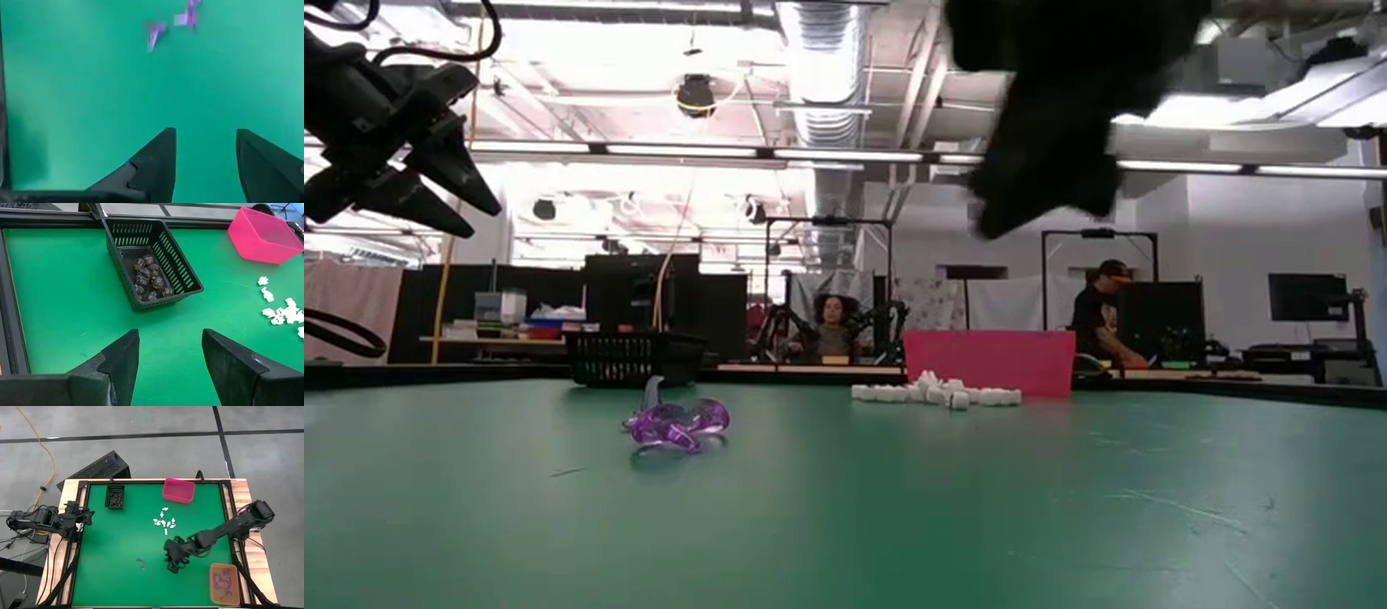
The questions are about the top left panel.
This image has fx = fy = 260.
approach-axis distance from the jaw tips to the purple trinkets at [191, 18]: 14 cm
